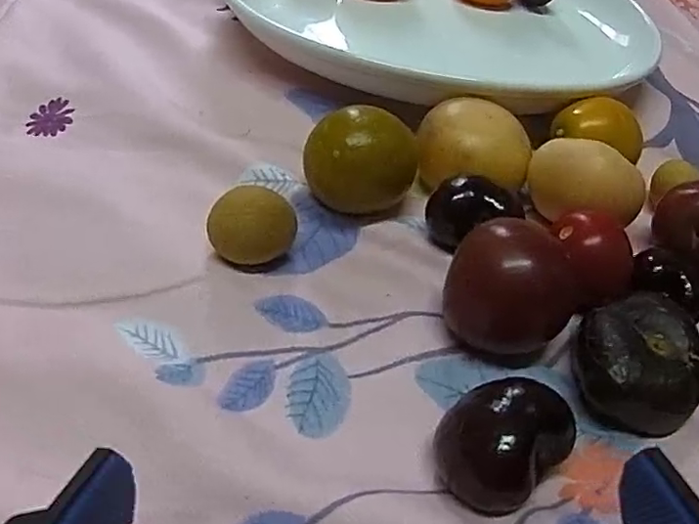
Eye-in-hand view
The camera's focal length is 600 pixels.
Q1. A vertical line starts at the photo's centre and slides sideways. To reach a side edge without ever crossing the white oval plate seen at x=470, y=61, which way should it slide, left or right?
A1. Left.

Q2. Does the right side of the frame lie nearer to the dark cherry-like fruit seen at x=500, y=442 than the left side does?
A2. Yes.

